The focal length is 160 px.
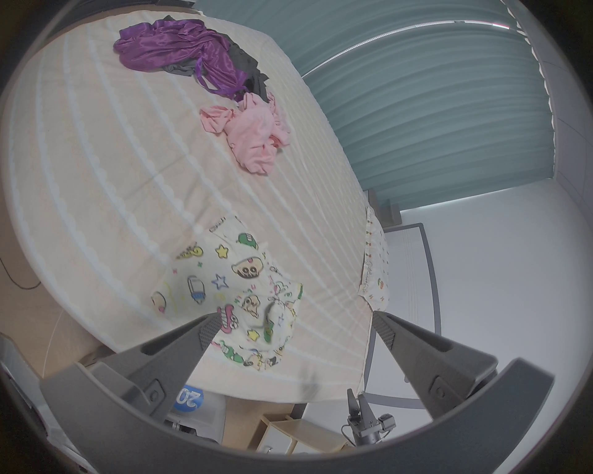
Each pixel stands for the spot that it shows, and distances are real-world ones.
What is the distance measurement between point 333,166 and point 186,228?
848 mm

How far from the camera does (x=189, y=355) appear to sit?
57 millimetres

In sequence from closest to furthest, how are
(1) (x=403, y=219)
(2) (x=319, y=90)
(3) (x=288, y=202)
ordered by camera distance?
(3) (x=288, y=202) → (2) (x=319, y=90) → (1) (x=403, y=219)

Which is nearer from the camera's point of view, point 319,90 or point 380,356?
point 380,356

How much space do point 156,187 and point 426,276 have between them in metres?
1.527

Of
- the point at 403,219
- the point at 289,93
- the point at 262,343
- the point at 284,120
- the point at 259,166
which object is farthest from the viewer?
the point at 403,219

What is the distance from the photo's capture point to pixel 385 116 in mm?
1064

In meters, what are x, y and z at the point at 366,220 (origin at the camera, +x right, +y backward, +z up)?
(0.563, -1.199, 0.132)

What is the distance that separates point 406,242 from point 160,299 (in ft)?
5.433

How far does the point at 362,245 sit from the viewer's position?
99.2 centimetres

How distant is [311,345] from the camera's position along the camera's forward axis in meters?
0.446

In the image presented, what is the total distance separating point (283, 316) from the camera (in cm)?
30.3

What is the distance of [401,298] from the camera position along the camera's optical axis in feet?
3.297

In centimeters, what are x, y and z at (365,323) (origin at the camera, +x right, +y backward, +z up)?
(42.1, -84.8, -52.3)

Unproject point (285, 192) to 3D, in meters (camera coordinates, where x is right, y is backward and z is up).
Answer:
(-0.030, -0.474, 0.135)

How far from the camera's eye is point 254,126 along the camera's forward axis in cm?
31.6

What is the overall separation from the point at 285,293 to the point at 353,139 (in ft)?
5.083

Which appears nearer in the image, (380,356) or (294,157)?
(294,157)

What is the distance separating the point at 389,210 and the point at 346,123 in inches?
40.26

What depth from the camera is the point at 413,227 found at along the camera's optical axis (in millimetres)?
1360

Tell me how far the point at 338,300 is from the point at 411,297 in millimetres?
782

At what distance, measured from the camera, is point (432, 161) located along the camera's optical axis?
114.9 centimetres

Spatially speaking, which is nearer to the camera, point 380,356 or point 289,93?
point 289,93
